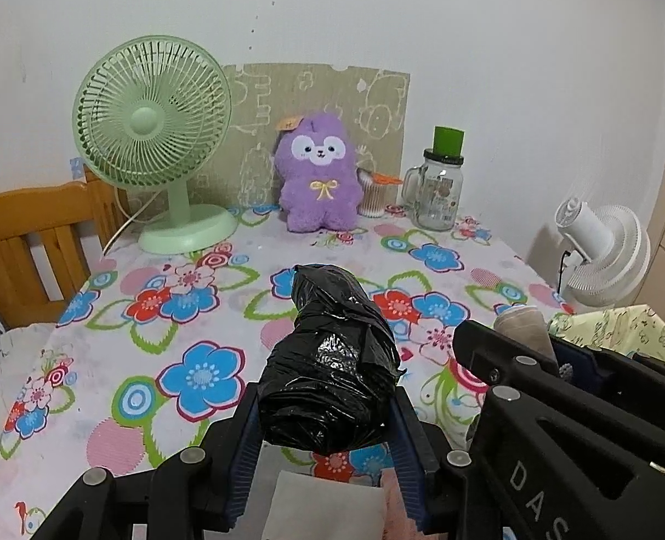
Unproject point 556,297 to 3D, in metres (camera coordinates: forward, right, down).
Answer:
(0.433, 0.342, 0.034)

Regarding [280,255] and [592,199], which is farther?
[592,199]

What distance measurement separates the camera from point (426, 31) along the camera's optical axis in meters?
0.530

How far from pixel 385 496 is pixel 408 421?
145mm

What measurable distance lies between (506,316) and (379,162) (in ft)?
1.936

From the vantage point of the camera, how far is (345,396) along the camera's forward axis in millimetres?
95

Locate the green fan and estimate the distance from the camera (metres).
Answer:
(154, 141), 0.354 metres

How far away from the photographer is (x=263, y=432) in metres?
0.096

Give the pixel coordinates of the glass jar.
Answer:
(435, 191)

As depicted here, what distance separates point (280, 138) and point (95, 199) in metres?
0.379

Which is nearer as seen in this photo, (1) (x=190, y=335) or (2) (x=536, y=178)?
(1) (x=190, y=335)

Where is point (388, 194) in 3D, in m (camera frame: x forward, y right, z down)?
(0.624, 0.107, -0.143)

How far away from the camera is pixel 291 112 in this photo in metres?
0.582

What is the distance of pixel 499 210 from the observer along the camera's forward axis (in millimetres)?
766

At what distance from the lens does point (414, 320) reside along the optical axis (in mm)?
365

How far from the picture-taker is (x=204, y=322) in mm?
346

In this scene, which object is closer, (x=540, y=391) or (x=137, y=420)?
(x=540, y=391)

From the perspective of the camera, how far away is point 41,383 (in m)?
0.236

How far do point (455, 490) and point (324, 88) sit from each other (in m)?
0.644

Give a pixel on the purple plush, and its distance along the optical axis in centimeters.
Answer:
[316, 175], 53.1 centimeters
